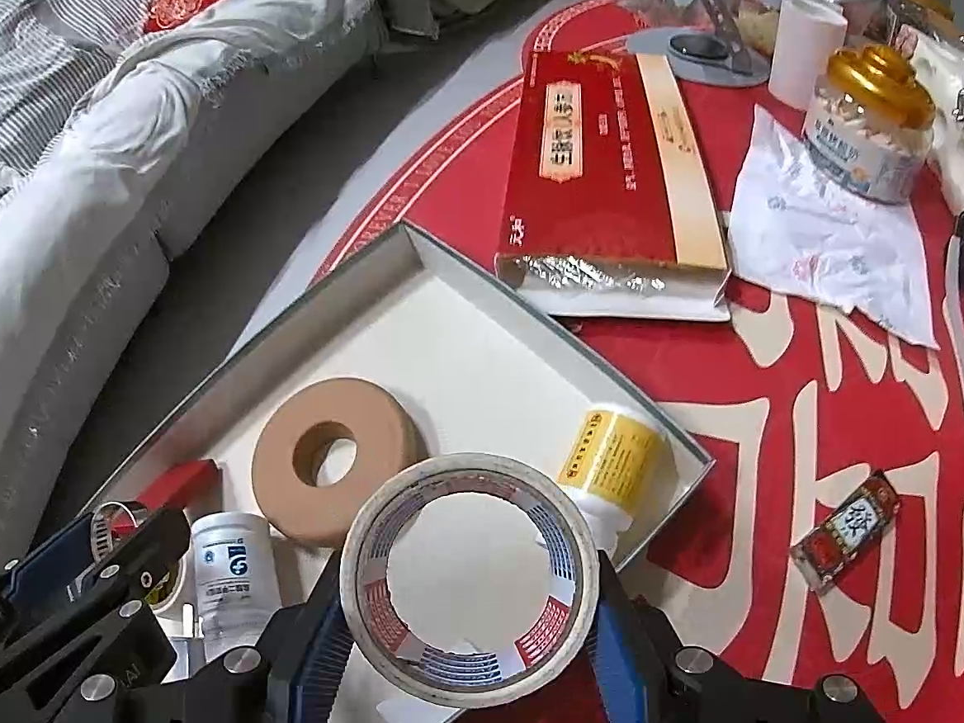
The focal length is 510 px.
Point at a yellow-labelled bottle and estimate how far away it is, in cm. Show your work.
Location: (603, 476)
Opposite edges: (568, 455), (643, 491)
Size in the image = √((643 − 568)² + (491 − 455)²) = 83 px
True size ≈ 3.3 cm
Distance from the camera = focal length × true size ÷ size in the image = 510 × 3.3 ÷ 83 = 20.3 cm
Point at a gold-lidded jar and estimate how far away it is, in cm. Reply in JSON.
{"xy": [846, 137], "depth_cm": 23.5}
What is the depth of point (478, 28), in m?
1.324
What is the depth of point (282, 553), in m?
0.231
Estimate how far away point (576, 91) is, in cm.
32.0
